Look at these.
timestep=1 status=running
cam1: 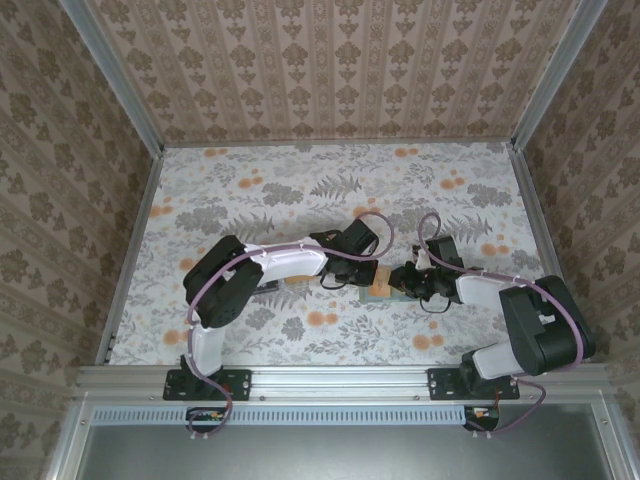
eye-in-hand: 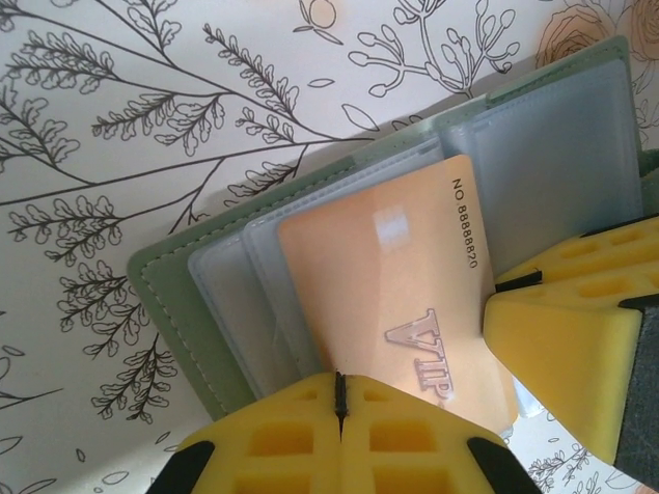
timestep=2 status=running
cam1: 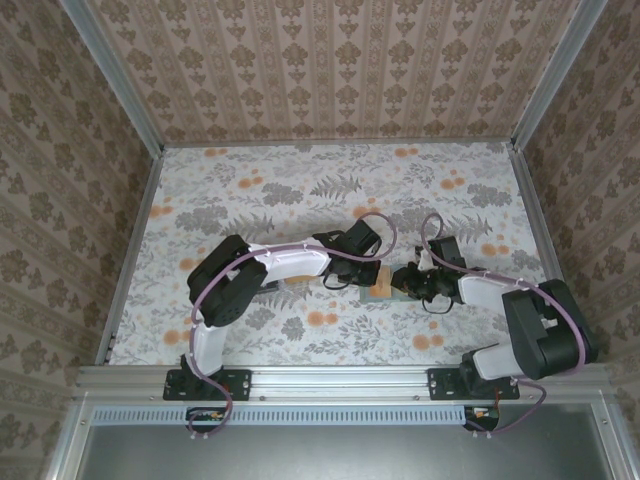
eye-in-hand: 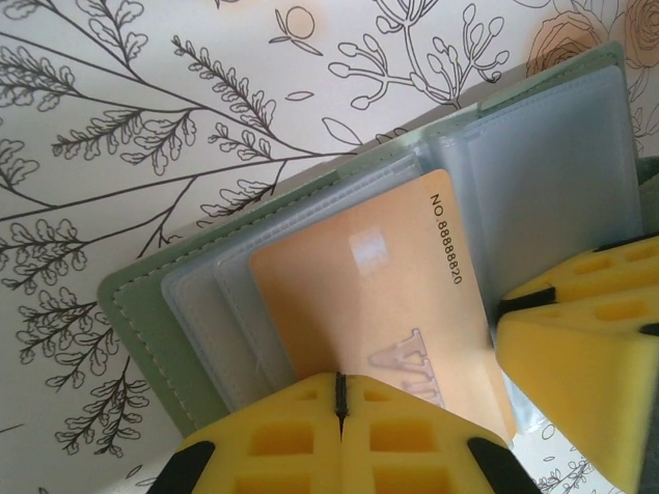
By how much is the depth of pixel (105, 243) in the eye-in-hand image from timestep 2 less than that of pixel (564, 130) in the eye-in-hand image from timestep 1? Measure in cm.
4cm
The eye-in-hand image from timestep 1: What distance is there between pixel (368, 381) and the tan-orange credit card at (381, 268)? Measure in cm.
about 3cm
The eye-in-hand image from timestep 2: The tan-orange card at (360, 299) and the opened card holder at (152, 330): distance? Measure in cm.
about 5cm
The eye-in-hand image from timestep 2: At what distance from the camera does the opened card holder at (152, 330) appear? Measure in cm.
about 9cm
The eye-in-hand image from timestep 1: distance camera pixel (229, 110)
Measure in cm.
about 9cm
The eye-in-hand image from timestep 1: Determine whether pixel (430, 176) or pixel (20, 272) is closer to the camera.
pixel (20, 272)
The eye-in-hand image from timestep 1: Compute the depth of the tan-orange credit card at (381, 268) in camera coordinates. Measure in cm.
about 10cm
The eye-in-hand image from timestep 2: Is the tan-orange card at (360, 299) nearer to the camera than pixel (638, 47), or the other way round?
the tan-orange card at (360, 299)
